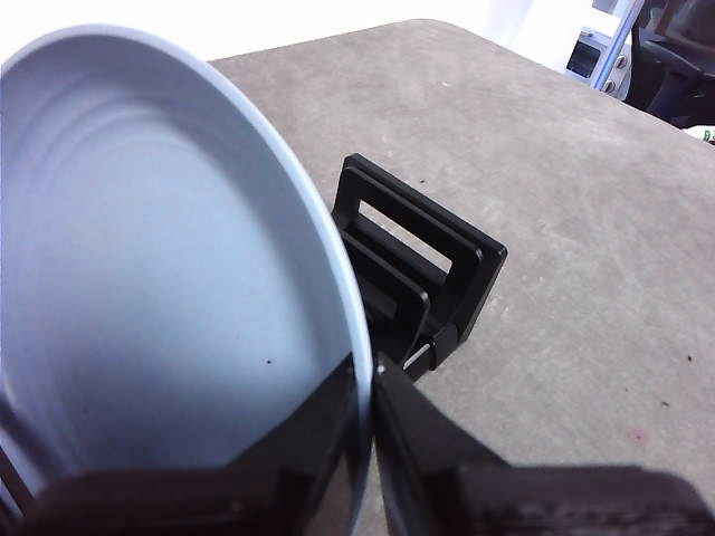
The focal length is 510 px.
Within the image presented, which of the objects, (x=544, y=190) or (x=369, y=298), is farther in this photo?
(x=544, y=190)

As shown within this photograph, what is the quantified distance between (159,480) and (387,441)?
2.01 inches

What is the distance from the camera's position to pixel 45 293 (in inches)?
6.90

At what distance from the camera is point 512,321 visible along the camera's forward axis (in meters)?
0.352

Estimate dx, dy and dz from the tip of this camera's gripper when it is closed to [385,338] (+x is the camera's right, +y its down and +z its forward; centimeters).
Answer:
(1.1, 1.2, 14.9)

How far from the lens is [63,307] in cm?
17.3

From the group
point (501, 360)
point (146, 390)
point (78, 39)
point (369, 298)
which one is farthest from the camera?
point (501, 360)

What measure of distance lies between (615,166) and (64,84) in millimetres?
524

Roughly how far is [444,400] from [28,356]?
0.207 meters

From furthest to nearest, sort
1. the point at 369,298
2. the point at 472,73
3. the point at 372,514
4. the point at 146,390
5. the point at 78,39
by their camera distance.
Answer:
the point at 472,73, the point at 369,298, the point at 372,514, the point at 146,390, the point at 78,39

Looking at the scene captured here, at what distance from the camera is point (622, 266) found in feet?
1.358

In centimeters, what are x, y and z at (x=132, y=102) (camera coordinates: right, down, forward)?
(-6.8, -4.8, 14.8)

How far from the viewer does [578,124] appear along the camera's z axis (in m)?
0.597

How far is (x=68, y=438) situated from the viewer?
0.585 ft

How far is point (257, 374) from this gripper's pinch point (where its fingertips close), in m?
0.035

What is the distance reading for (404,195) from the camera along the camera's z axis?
0.996 feet

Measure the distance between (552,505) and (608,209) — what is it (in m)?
0.475

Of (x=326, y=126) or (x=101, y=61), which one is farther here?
(x=326, y=126)

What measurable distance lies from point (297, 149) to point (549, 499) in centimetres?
44.7

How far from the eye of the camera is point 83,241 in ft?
0.546

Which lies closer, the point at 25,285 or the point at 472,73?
the point at 25,285

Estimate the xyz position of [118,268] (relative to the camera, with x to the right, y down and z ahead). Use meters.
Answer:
(-0.078, 0.000, 0.162)

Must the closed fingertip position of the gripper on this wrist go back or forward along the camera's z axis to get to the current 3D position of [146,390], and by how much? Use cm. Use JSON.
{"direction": "forward", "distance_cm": 3.0}

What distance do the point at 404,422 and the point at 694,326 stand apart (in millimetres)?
366

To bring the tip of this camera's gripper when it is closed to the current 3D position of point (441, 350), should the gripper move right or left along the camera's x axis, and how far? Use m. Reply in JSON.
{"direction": "right", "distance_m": 0.046}

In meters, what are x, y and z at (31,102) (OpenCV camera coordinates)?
(-0.103, -0.051, 0.157)

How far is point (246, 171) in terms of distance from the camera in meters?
0.138
